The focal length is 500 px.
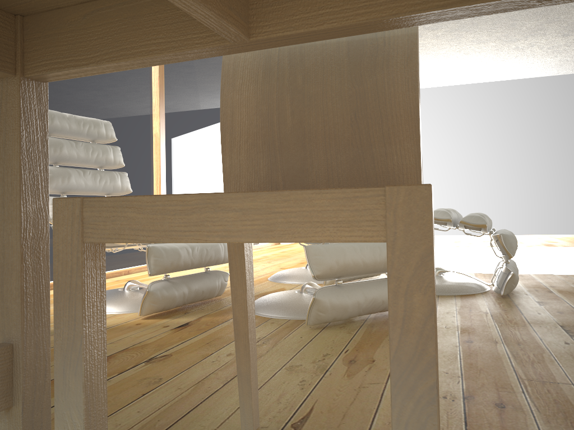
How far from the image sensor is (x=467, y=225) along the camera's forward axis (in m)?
2.37

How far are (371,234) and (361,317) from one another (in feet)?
5.19

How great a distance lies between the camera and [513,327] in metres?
1.73

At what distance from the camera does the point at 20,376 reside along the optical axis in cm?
72

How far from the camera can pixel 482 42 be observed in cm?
604

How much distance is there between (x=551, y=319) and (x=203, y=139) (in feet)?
11.8

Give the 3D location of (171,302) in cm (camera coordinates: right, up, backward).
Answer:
(-48, -43, -208)

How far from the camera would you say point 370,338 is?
5.34 feet

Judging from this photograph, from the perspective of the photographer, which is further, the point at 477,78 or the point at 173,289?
the point at 477,78

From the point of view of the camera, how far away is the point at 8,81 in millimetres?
743

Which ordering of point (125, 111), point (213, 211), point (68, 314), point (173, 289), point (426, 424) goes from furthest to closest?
1. point (125, 111)
2. point (173, 289)
3. point (68, 314)
4. point (213, 211)
5. point (426, 424)

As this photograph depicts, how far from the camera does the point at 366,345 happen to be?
155 centimetres

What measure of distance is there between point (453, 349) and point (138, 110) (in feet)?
10.0

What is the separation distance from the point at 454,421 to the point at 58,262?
2.65ft

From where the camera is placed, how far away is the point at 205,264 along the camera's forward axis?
89.2 inches

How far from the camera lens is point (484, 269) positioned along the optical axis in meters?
3.45

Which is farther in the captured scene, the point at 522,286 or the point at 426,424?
the point at 522,286

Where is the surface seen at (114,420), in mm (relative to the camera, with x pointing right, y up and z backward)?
(-352, -451, -1014)

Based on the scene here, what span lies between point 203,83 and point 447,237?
4.50 m

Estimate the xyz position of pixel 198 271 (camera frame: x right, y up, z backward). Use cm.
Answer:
(-65, -53, -366)

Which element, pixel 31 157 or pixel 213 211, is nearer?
pixel 213 211

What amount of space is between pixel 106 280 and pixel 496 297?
7.74 ft

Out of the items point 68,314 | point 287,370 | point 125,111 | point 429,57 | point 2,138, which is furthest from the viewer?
point 429,57
